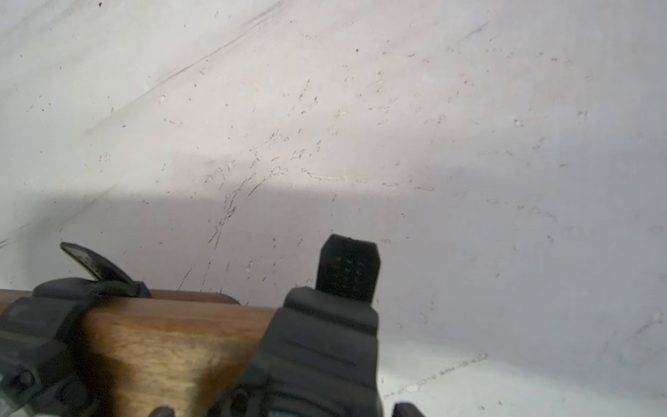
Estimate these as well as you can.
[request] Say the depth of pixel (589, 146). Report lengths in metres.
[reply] About 0.176 metres.
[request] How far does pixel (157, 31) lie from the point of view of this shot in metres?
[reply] About 0.230 metres.
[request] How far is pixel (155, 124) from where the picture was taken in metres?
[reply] About 0.214 metres.
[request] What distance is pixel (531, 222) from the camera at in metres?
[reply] About 0.172 metres.
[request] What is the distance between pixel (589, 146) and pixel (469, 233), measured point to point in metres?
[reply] About 0.062 metres.
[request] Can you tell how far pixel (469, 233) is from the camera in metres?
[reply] About 0.174 metres.
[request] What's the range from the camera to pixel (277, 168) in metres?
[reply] About 0.195 metres.
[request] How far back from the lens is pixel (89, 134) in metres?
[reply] About 0.222 metres.
